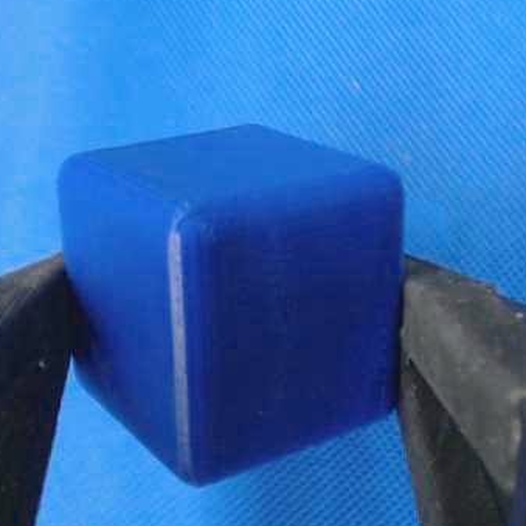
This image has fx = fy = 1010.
Input: Check whether the block at (231, 292) measures more than 8 centimetres from side to side.
Output: No.
